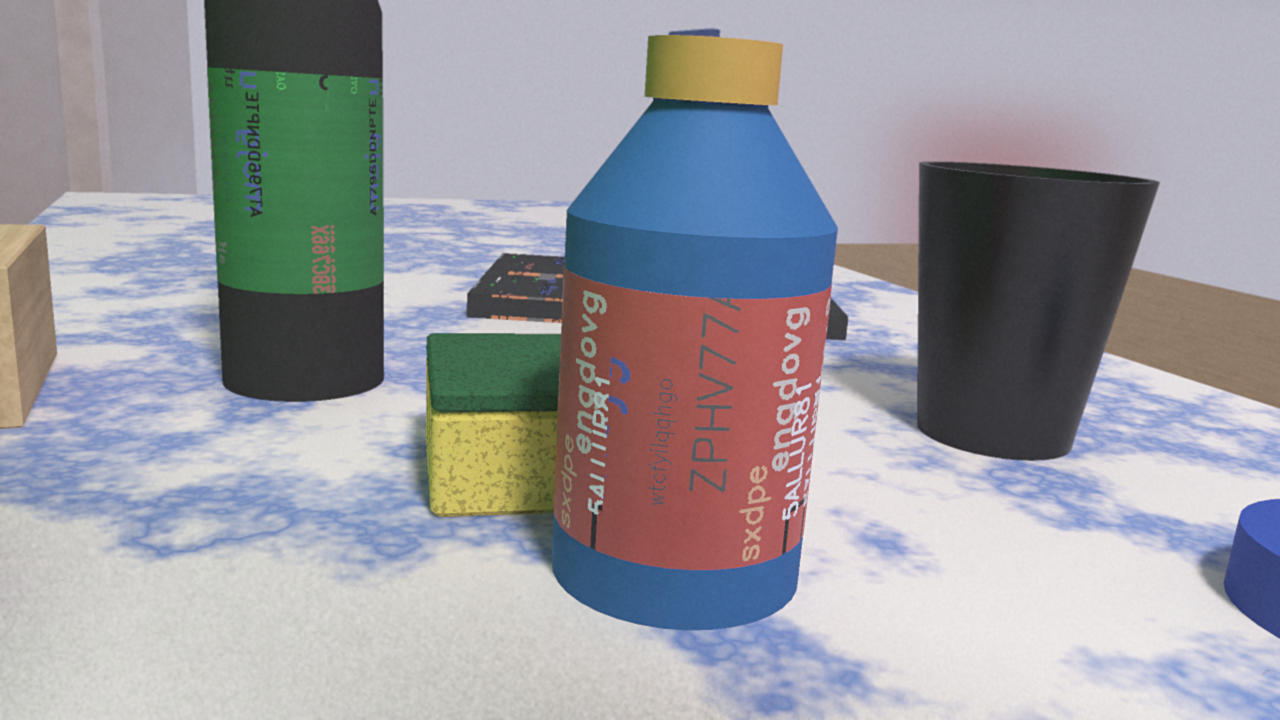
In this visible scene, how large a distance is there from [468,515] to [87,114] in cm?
255.5

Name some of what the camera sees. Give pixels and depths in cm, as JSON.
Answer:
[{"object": "bottle", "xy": [692, 351], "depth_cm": 20.8}]

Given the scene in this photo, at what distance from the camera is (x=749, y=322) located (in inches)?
8.18

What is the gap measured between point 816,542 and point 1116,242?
147 millimetres

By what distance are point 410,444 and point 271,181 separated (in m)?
0.103

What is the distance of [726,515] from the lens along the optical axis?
21.9 centimetres

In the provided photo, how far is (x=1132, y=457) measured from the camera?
36.0 centimetres

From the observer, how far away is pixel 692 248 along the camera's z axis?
0.202m

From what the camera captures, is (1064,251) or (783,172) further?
(1064,251)

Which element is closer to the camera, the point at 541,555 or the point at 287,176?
the point at 541,555

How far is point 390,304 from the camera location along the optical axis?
527 mm

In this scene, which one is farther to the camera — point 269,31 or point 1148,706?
point 269,31

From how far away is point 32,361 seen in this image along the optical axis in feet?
1.124

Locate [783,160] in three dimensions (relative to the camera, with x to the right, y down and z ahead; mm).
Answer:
(31, -43, 215)

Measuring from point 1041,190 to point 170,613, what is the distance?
10.71 inches

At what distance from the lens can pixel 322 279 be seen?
354 millimetres

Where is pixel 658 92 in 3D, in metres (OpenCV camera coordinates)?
(0.004, -0.058, 0.216)

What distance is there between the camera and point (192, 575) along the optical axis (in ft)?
0.771
